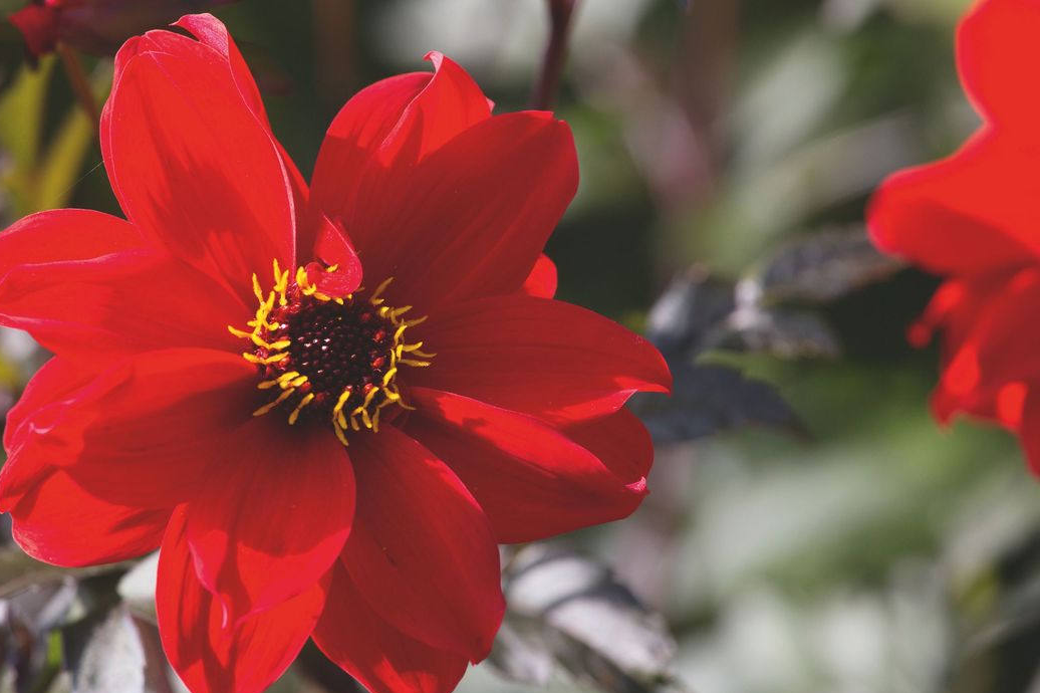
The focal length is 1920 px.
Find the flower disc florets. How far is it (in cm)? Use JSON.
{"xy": [328, 352], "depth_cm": 25.7}
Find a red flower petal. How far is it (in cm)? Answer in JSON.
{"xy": [95, 289], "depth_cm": 23.3}
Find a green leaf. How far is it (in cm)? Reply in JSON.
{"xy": [8, 581], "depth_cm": 25.4}
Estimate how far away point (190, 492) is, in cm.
23.9
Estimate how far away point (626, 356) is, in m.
0.24
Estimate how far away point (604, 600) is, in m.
0.29
